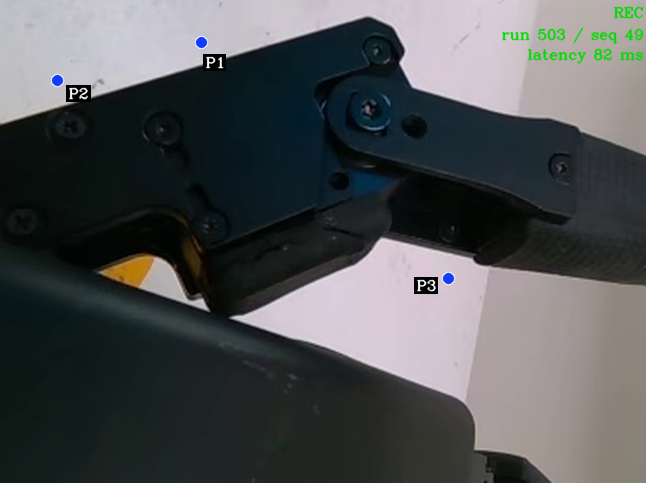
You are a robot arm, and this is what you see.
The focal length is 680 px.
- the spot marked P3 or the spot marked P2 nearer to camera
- The spot marked P2.
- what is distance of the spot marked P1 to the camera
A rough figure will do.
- 29 centimetres.
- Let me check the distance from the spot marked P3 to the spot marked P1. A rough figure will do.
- 34 centimetres.
